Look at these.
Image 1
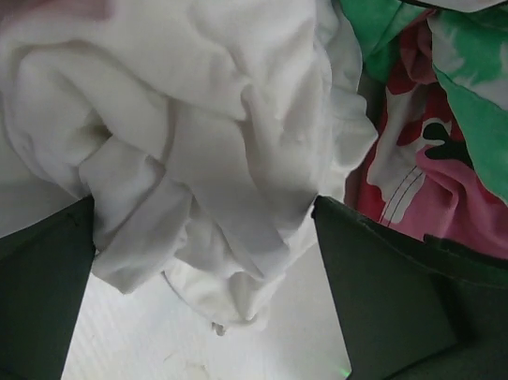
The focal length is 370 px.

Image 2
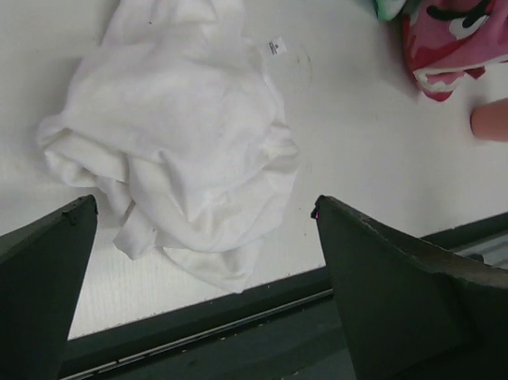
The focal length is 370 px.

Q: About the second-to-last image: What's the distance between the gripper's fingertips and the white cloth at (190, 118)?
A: 4 centimeters
